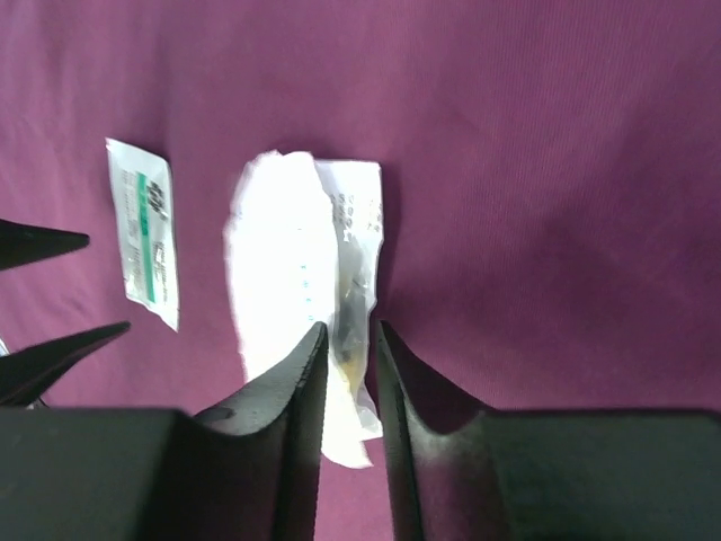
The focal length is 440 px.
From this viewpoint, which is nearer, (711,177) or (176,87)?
(711,177)

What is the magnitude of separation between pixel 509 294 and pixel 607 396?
38mm

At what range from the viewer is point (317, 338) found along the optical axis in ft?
0.400

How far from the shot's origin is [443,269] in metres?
0.137

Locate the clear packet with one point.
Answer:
(358, 225)

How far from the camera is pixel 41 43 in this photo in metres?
0.235

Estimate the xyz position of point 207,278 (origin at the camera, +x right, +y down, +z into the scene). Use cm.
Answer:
(-7.1, 0.5, 21.1)

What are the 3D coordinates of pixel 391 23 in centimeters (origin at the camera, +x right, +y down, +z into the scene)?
(1.0, -6.9, 12.2)

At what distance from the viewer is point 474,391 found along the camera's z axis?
0.472ft

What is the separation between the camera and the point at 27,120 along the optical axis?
271 millimetres

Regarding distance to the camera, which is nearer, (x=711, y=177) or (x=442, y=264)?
(x=711, y=177)

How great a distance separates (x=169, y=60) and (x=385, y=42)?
0.346 ft

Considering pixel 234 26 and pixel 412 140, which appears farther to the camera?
pixel 234 26

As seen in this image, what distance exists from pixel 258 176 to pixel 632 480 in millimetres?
153

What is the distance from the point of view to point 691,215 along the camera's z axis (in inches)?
3.78

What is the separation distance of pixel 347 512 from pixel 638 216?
0.588 feet

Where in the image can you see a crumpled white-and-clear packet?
[299, 272]

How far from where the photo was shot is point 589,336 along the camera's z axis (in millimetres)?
117

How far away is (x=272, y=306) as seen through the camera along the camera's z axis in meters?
0.170
